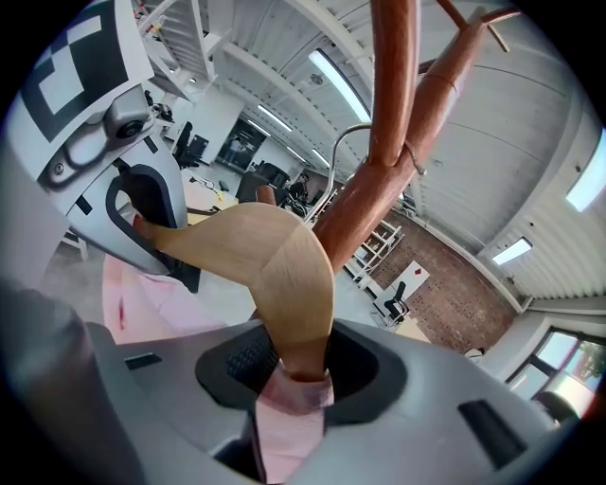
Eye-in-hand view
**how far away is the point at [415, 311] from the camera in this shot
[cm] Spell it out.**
two hundred ninety-five centimetres

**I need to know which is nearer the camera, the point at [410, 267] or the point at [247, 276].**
the point at [247, 276]

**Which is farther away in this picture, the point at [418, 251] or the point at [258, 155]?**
the point at [258, 155]

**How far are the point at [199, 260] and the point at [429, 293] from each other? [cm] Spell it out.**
four hundred fifty-one centimetres

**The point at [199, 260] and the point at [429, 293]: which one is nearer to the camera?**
the point at [199, 260]

